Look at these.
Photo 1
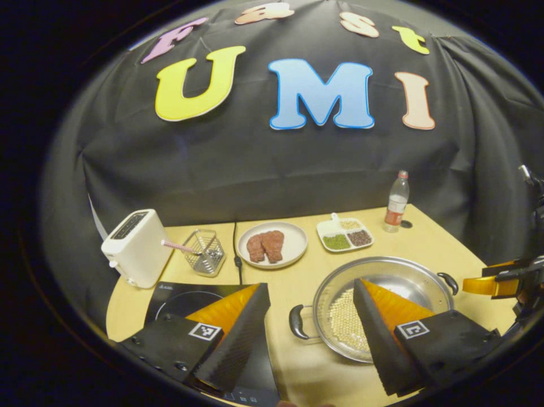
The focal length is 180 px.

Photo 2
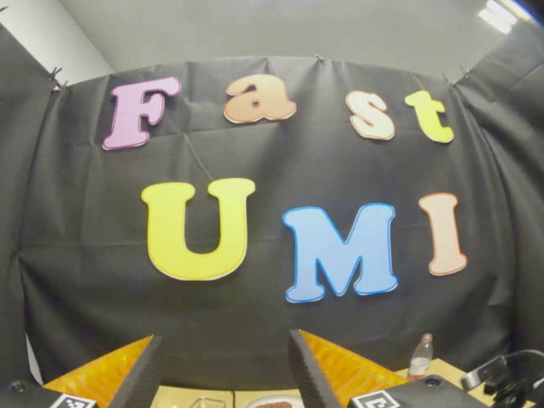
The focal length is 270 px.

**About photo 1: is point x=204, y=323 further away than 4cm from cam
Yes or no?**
Yes.

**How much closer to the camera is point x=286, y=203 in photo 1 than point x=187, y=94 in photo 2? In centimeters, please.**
25.6cm.

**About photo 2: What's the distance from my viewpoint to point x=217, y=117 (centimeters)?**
92.0cm.

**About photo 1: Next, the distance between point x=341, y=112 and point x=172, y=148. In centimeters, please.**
63.2cm.

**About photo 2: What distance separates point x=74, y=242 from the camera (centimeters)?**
72.1cm.

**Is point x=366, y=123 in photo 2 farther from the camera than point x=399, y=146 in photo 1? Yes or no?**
Yes.

